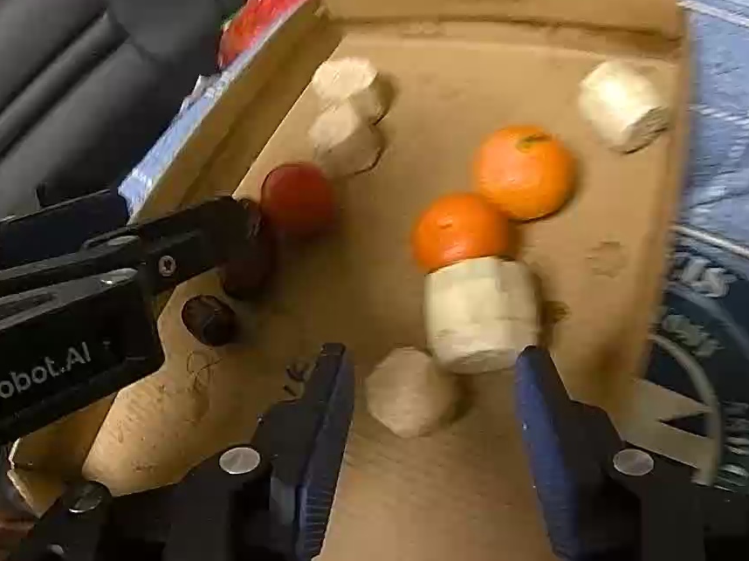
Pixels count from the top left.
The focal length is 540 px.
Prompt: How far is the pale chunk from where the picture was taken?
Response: It's 15.6 cm away.

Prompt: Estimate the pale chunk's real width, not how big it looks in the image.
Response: Roughly 2.9 cm.

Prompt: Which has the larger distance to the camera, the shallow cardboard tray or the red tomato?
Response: The shallow cardboard tray lies farther out.

